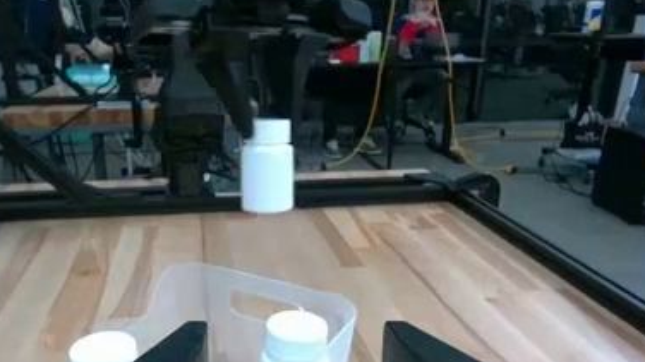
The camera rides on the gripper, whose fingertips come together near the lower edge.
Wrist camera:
**Question:** Tell me the along-axis distance from the gripper's tips to the round white cap at (297, 330).
**Answer:** 187 mm

